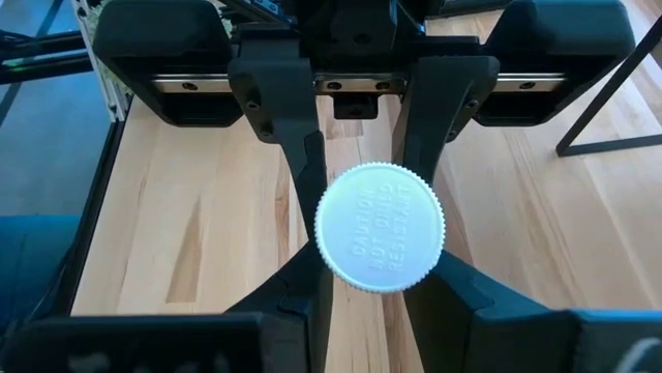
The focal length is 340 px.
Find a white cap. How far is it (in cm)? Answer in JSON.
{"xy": [378, 228], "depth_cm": 6.8}
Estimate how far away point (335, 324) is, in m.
0.302
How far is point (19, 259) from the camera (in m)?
0.539
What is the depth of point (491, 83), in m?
0.121
